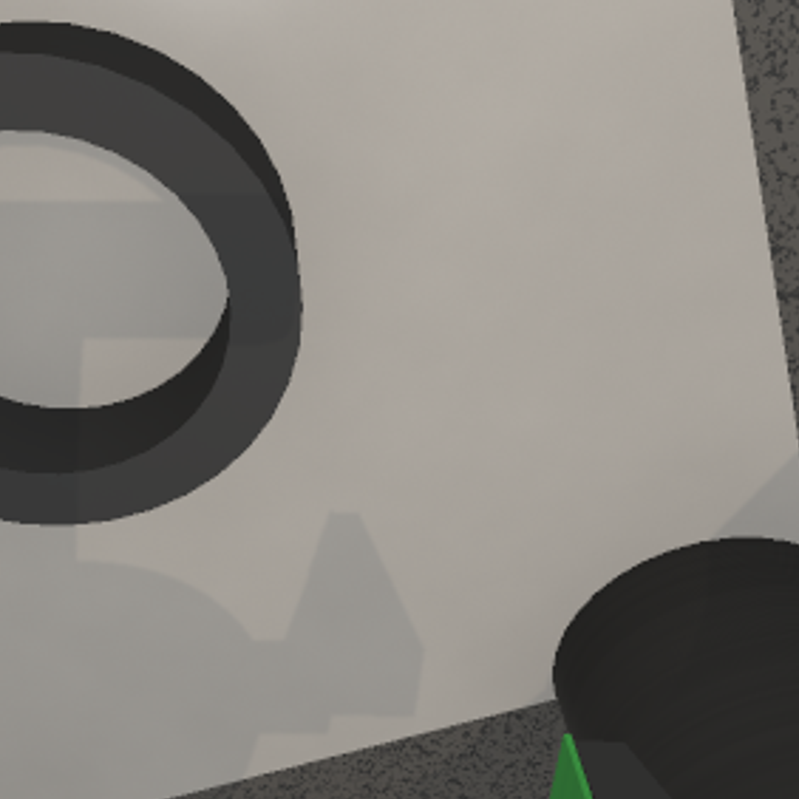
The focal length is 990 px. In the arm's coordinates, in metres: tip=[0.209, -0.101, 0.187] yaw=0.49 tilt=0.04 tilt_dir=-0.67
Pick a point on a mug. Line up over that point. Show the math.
Mug: pixel (760, 684)
Going straight down, the gripper lands at: (239, 332)
Gap right in the picture: about 0.114 m
Gap up in the picture: about -0.075 m
Picture right, in the arm's axes = (cos(yaw), sin(yaw)) = (cos(0.49), sin(0.49)) = (0.882, 0.471)
Picture up, in the arm's axes = (-sin(yaw), cos(yaw)) = (-0.471, 0.882)
Move = gap right * picture right + gap up * picture up = 0.114 * (0.882, 0.471) + (-0.075) * (-0.471, 0.882) = (0.136, -0.012) m
Goal = tip + move = (0.209, -0.101) + (0.136, -0.012) = (0.345, -0.113) m
Distance to move = sqrt(0.136^2 + (-0.012)^2) = 0.137 m
Lined up before the move (within 0.02 m)? 0.137 >= 0.02, so no
